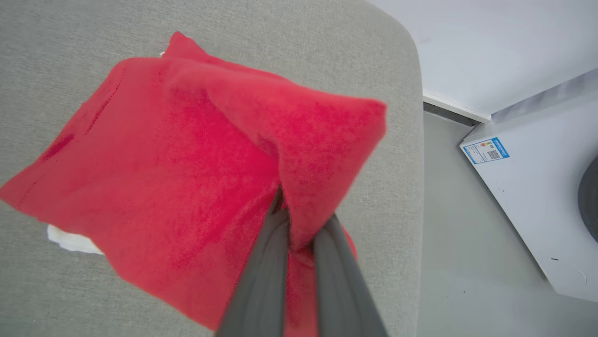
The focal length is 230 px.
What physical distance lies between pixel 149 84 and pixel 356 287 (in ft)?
0.67

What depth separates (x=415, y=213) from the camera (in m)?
0.26

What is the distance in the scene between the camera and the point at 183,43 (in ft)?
0.70

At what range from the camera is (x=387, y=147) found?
0.874 ft

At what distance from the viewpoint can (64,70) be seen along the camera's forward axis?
18.2cm

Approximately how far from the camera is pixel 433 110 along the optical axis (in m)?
0.78

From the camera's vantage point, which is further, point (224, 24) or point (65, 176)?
point (224, 24)

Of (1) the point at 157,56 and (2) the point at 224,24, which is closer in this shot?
(1) the point at 157,56

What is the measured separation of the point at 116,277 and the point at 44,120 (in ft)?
0.44

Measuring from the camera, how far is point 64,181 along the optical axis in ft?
0.52

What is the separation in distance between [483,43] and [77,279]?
756mm

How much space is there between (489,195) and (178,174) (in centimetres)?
110.2

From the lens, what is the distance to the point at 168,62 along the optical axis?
0.18 meters

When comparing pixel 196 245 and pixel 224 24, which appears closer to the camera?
pixel 196 245

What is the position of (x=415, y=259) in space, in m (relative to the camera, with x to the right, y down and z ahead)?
(0.128, 0.101, 0.245)

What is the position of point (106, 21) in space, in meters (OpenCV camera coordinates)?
(-0.175, -0.132, 0.202)

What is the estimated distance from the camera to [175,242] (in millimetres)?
156
